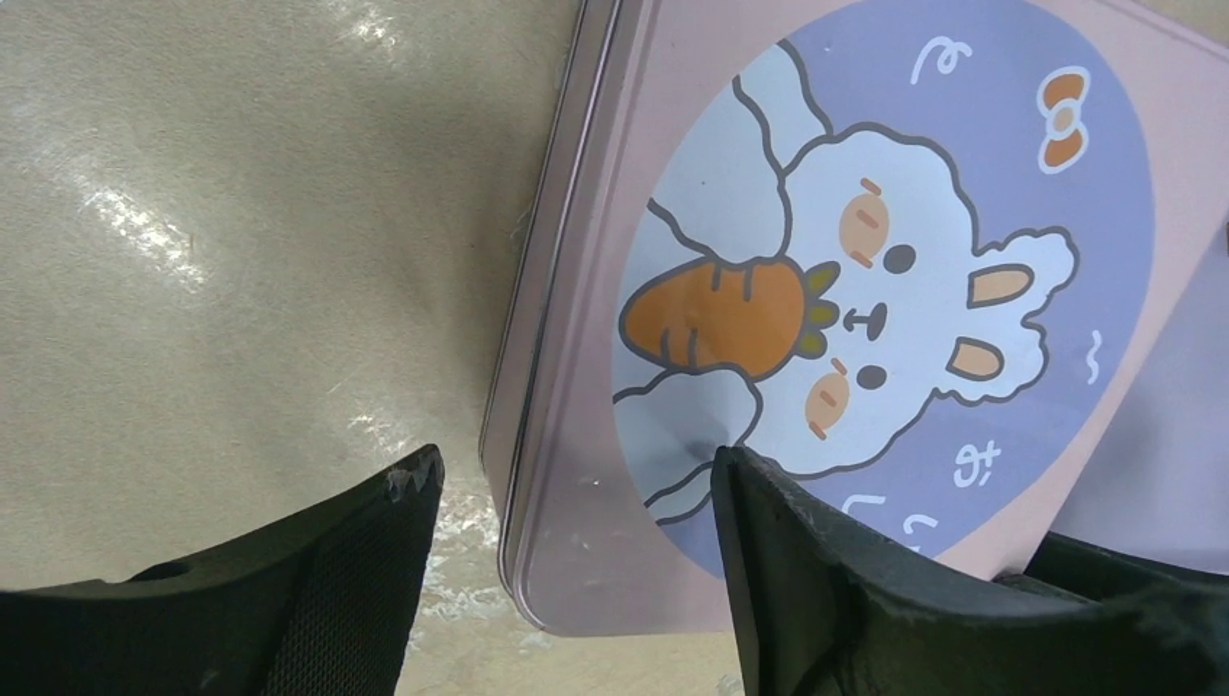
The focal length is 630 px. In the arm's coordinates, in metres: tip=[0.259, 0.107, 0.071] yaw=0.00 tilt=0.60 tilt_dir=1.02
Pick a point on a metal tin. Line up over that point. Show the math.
Metal tin: pixel (873, 303)
Going straight down, the gripper lands at: (591, 459)
Offset right in the picture ≈ 0.074 m
Offset up in the picture ≈ 0.033 m
Picture right, in the arm's axes = (cos(yaw), sin(yaw)) = (cos(0.00), sin(0.00)) = (1.000, 0.000)
Picture up, in the arm's axes = (-sin(yaw), cos(yaw)) = (0.000, 1.000)
Move = offset right * picture right + offset up * picture up = 0.074 * (1.000, 0.000) + 0.033 * (0.000, 1.000) = (0.074, 0.033) m
New position = tip + move = (0.259, 0.107) + (0.074, 0.033) = (0.333, 0.140) m
Length of the move = sqrt(0.074^2 + 0.033^2) = 0.081 m
Lined up already (within 0.02 m)? 0.081 >= 0.02, so no
